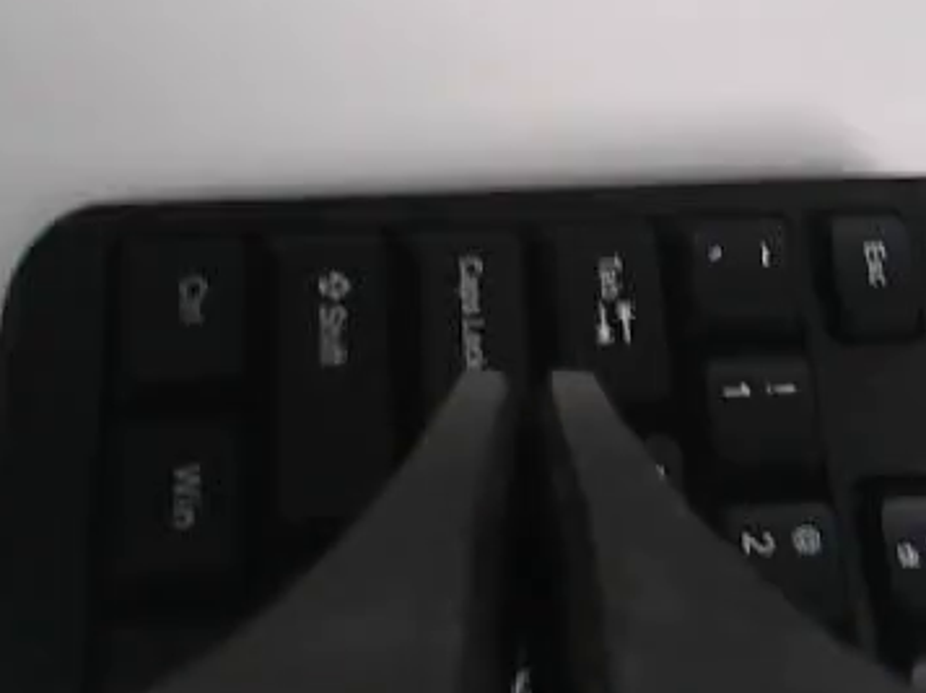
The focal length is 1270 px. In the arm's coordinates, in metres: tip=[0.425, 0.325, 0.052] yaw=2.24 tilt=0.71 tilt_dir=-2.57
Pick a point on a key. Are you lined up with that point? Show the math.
Key: pixel (335, 421)
Where the gripper would land if lowered straight down: (473, 569)
Error right in the picture ≈ -0.020 m
Error up in the picture ≈ 0.017 m
Picture right, in the arm's axes = (cos(yaw), sin(yaw)) = (cos(2.24), sin(2.24)) = (-0.620, 0.784)
Picture up, in the arm's axes = (-sin(yaw), cos(yaw)) = (-0.784, -0.620)
Move = error right × picture right + error up × picture up = -0.020 × (-0.620, 0.784) + 0.017 × (-0.784, -0.620) = (-0.001, -0.026) m
Goal = tip + move = (0.425, 0.325) + (-0.001, -0.026) = (0.424, 0.299) m
Length of the move = √((-0.001)² + (-0.026)²) = 0.026 m
Lined up (within 0.02 m)? 0.026 ≥ 0.02, so no
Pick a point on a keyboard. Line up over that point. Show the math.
Keyboard: pixel (219, 375)
Where the gripper would land if lowered straight down: (473, 569)
Error right in the picture ≈ -0.035 m
Error up in the picture ≈ 0.023 m
Picture right, in the arm's axes = (cos(yaw), sin(yaw)) = (cos(2.24), sin(2.24)) = (-0.620, 0.784)
Picture up, in the arm's axes = (-sin(yaw), cos(yaw)) = (-0.784, -0.620)
Move = error right × picture right + error up × picture up = -0.035 × (-0.620, 0.784) + 0.023 × (-0.784, -0.620) = (0.004, -0.042) m
Goal = tip + move = (0.425, 0.325) + (0.004, -0.042) = (0.429, 0.283) m
Length of the move = √(0.004² + (-0.042)²) = 0.042 m
Lined up before moving (within 0.02 m)? 0.042 ≥ 0.02, so no
